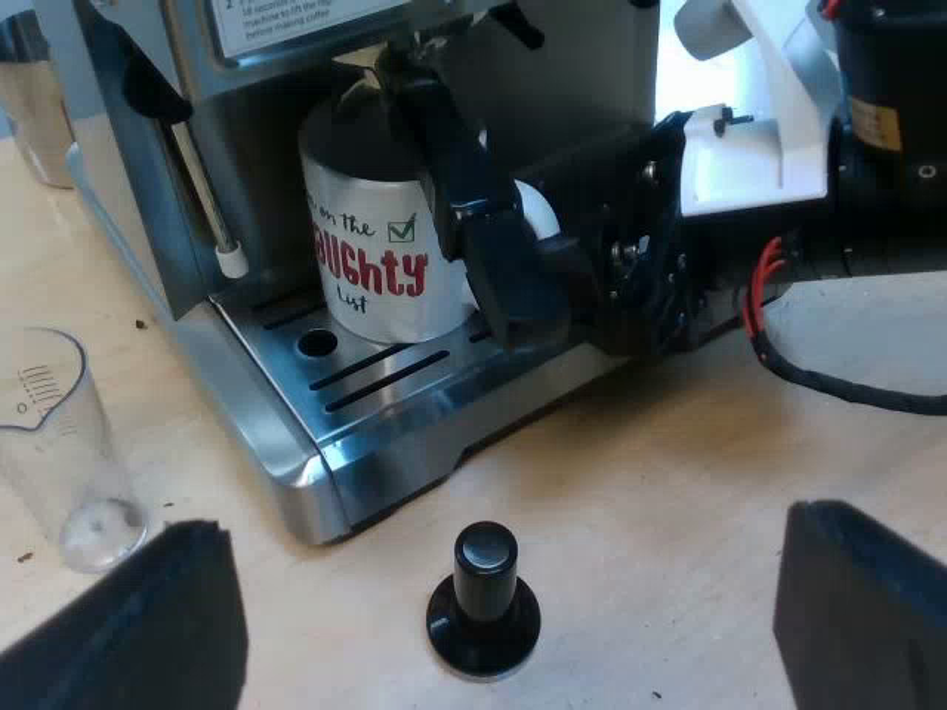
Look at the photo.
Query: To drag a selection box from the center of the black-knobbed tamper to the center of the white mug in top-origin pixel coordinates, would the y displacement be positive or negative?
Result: negative
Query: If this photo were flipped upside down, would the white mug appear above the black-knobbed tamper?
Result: no
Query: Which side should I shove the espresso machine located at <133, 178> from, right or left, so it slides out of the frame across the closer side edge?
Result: right
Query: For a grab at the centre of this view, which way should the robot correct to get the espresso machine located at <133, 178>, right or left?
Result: left
